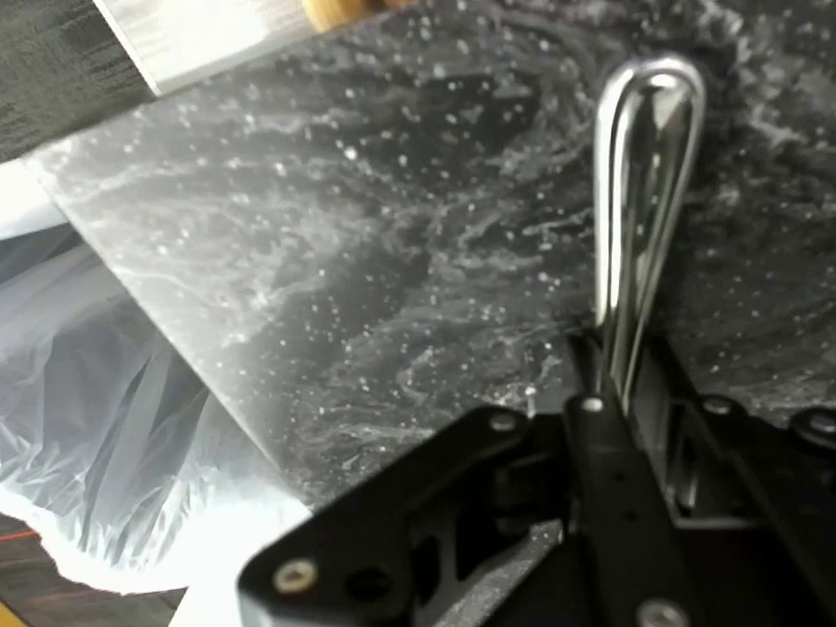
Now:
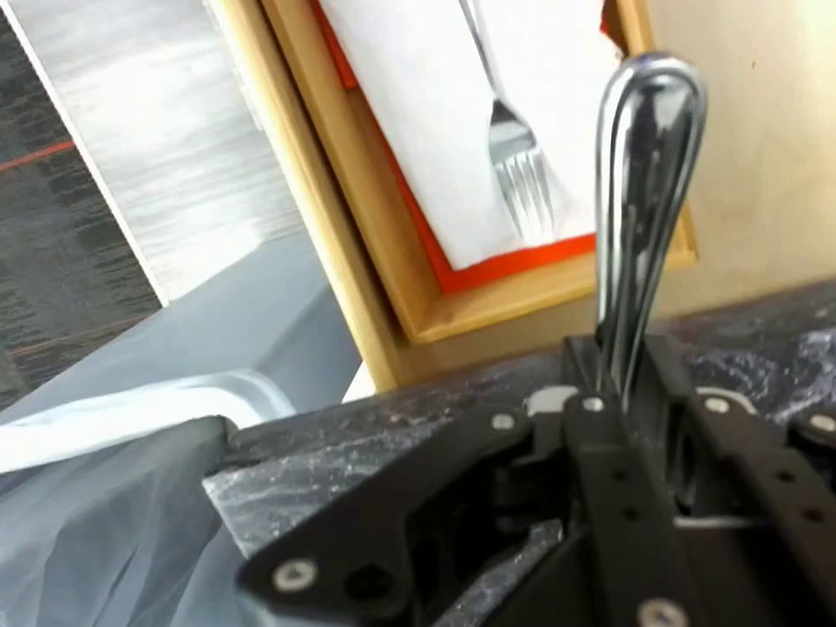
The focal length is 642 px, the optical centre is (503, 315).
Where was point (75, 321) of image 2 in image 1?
hidden
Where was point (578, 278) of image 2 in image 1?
out of view
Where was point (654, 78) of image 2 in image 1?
moved
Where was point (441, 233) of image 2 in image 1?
out of view
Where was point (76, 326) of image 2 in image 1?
hidden
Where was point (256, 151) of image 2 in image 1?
out of view
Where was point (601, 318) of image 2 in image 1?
moved
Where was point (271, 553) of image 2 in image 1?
on the gripper
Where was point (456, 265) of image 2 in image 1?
out of view
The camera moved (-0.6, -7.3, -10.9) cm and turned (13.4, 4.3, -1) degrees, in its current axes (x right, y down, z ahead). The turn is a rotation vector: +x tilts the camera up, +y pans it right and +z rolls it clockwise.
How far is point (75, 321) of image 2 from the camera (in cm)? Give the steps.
Match in image 1: hidden, so can't triangulate
Depth: about 121.1 cm
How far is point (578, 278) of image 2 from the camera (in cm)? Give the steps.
Match in image 1: out of view, so can't triangulate
Depth: about 33.3 cm
